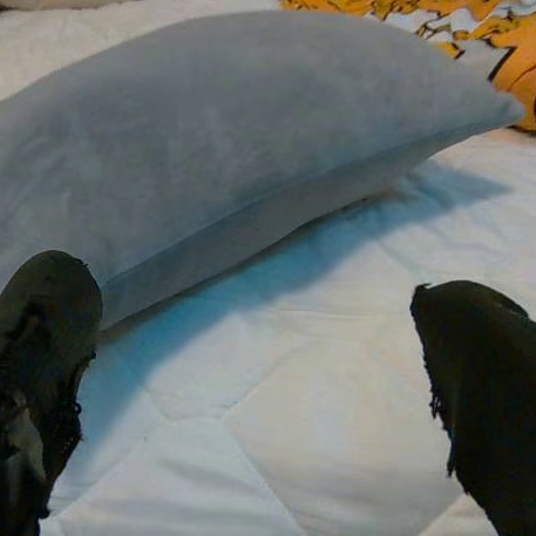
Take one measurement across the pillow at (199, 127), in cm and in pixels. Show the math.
Real size ≈ 15.9 cm
Endpoints: (154, 33), (258, 250)
Size in pixels = sqrt((258 - 154)^2 + (250 - 33)^2) = 241 px
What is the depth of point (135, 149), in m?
0.250
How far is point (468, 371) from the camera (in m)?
0.083
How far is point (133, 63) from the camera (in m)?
0.282
